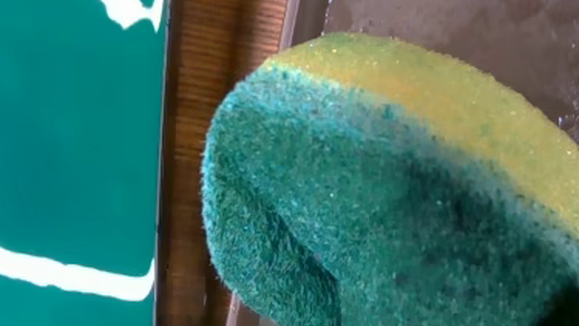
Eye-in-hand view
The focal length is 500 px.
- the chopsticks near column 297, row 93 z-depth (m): can't see any chopsticks
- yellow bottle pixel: yellow bottle not found
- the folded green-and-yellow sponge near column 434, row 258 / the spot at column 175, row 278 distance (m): 0.165
